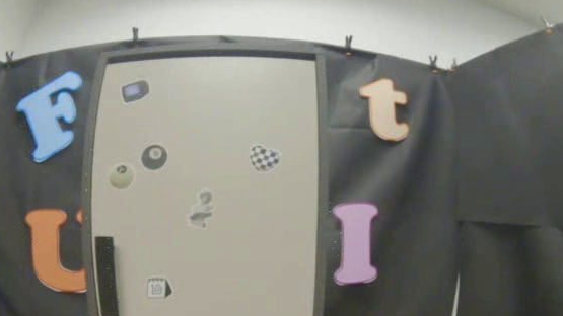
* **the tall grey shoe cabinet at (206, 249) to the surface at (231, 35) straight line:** 102.3cm
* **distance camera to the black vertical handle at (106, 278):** 42.8cm
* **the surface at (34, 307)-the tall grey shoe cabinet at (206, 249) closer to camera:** the tall grey shoe cabinet at (206, 249)
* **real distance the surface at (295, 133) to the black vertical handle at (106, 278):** 39.3cm
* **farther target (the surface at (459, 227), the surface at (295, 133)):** the surface at (459, 227)
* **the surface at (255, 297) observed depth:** 45.9cm
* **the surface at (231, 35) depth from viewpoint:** 120.1cm
